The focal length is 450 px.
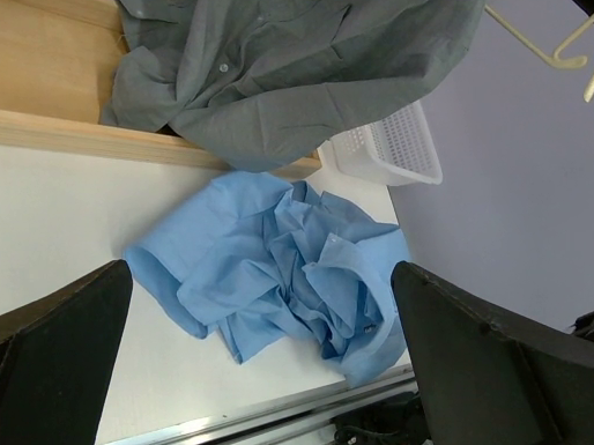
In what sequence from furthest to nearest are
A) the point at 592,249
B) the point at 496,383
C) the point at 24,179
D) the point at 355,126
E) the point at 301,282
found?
the point at 592,249 → the point at 301,282 → the point at 24,179 → the point at 355,126 → the point at 496,383

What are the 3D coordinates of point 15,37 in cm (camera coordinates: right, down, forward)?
(-36.6, -24.1, 55.7)

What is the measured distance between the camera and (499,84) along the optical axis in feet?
3.068

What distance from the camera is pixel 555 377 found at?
0.232 ft

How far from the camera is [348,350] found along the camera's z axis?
612mm

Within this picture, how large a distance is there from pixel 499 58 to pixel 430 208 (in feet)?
1.116

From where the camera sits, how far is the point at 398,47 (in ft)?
1.336

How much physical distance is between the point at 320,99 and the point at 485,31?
27.03 inches

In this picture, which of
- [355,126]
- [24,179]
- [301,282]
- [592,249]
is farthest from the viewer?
[592,249]

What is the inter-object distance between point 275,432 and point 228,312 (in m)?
0.176

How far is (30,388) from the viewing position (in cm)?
8.4

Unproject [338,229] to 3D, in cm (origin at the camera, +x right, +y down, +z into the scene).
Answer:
(5.7, 1.0, 64.6)

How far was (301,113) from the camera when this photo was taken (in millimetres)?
481

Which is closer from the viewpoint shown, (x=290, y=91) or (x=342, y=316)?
(x=290, y=91)

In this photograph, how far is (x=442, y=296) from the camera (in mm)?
115

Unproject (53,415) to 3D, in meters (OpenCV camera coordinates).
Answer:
(-0.053, 0.042, 0.094)

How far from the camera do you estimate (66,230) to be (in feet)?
1.689

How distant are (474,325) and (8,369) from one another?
91 mm

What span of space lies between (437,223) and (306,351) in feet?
1.601

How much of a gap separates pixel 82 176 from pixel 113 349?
19.03 inches

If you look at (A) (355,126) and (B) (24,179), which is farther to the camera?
(B) (24,179)

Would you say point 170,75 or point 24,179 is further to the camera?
point 170,75

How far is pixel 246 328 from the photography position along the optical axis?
0.607 m
